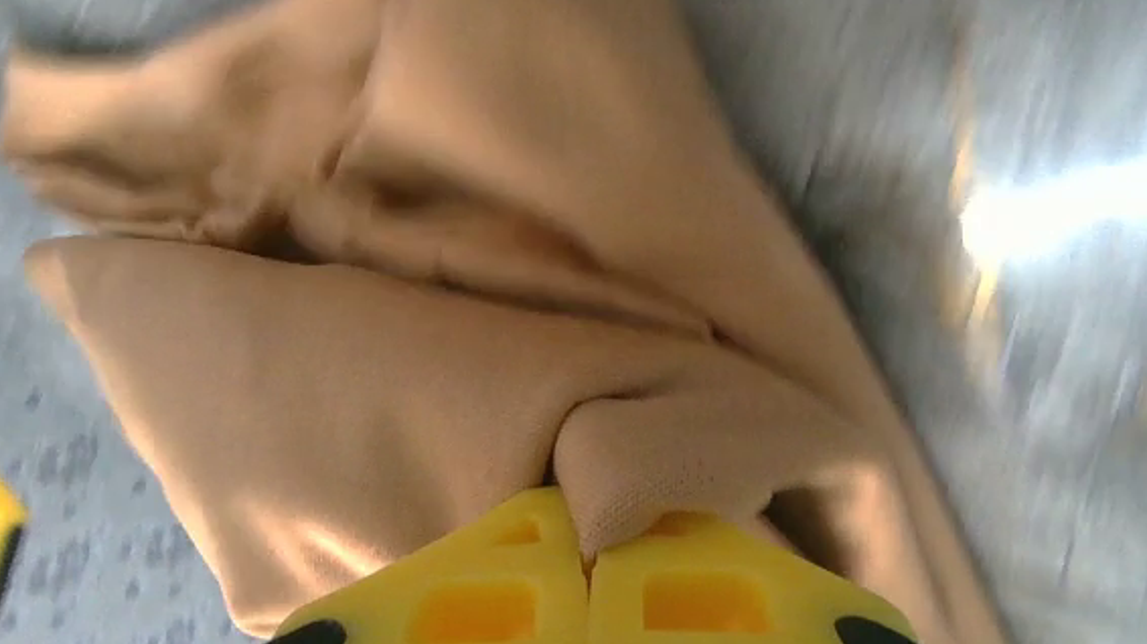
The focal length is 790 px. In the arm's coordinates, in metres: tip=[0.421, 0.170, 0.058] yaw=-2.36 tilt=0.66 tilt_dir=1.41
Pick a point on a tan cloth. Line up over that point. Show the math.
Tan cloth: pixel (469, 114)
Spot straight below the gripper: (739, 283)
Offset right in the picture ≈ -0.037 m
Offset up in the picture ≈ 0.027 m
Picture right, in the arm's axes = (cos(yaw), sin(yaw)) = (cos(-2.36), sin(-2.36)) = (-0.710, -0.704)
Picture up, in the arm's axes = (-sin(yaw), cos(yaw)) = (0.704, -0.710)
Move = offset right × picture right + offset up × picture up = -0.037 × (-0.710, -0.704) + 0.027 × (0.704, -0.710) = (0.045, 0.007) m
Target = tip + move = (0.421, 0.170) + (0.045, 0.007) = (0.466, 0.177) m
Distance to move = √(0.045² + 0.007²) = 0.046 m
Lined up before the move (within 0.02 m)? 0.046 ≥ 0.02, so no
